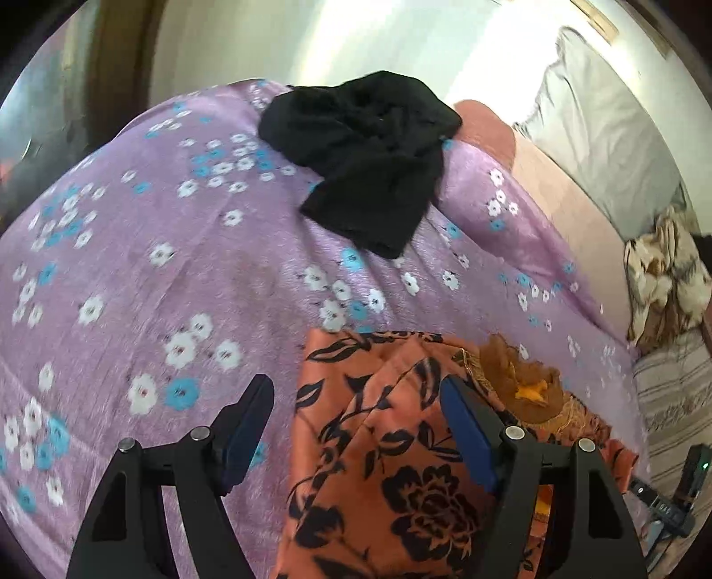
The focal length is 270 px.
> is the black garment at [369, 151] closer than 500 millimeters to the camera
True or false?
True.
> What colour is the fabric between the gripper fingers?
It is rusty orange with a black floral pattern.
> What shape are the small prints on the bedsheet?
They are shaped like small flowers with rounded petals.
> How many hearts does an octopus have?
An octopus has three hearts.
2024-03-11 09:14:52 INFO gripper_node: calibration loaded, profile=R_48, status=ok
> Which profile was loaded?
R_48
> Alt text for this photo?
A robot gripper reaches over a bed where patterned fabric and a dark cloth lie on a floral sheet.
